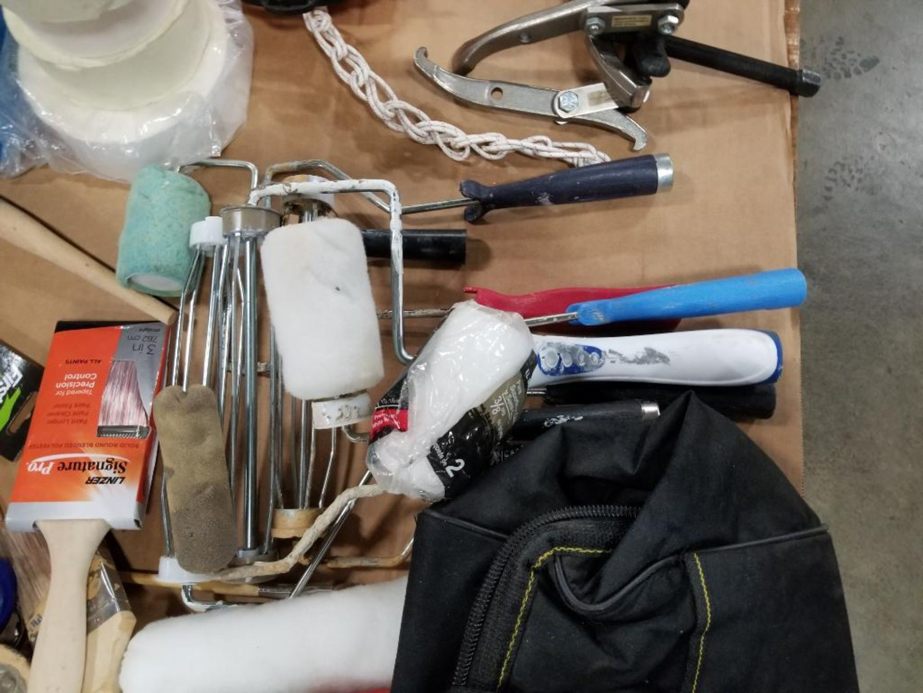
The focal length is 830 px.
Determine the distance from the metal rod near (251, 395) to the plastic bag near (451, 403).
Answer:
My estimate is 0.172 m.
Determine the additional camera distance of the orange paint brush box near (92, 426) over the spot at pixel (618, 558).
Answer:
About 0.131 m.
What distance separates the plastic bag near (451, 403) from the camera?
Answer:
Maybe 0.489 m.
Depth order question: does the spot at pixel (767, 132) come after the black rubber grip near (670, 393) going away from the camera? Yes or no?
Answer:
Yes
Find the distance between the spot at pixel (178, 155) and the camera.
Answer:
That's 0.651 m.
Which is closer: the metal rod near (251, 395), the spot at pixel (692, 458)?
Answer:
The spot at pixel (692, 458).
